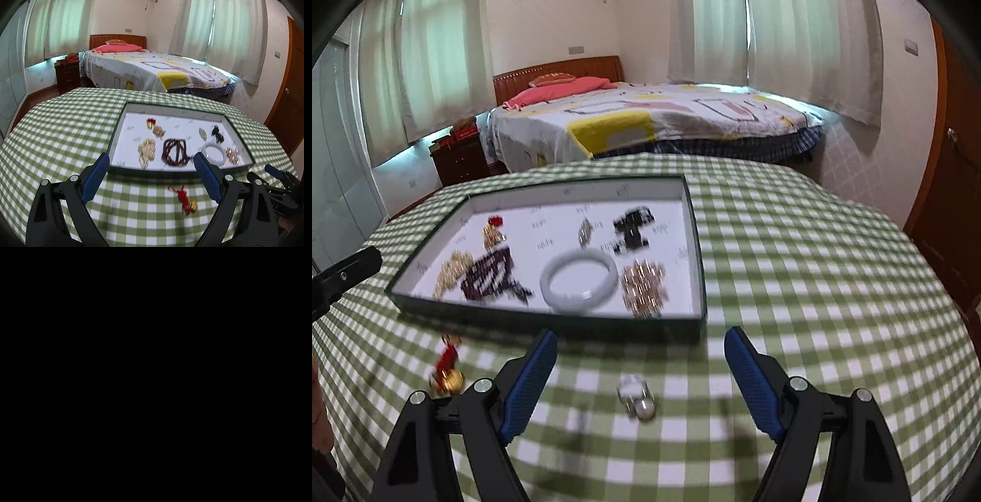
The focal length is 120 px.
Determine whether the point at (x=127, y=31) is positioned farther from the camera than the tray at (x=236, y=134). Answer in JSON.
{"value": true}
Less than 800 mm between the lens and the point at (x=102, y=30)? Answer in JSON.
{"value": false}
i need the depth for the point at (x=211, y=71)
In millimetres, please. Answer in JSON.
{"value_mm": 1187}
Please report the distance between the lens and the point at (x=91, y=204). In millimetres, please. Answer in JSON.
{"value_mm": 134}
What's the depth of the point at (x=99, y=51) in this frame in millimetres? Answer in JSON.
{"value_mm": 1548}
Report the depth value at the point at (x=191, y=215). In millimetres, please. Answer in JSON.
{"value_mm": 138}
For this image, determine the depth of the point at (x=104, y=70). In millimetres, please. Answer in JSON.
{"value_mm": 974}
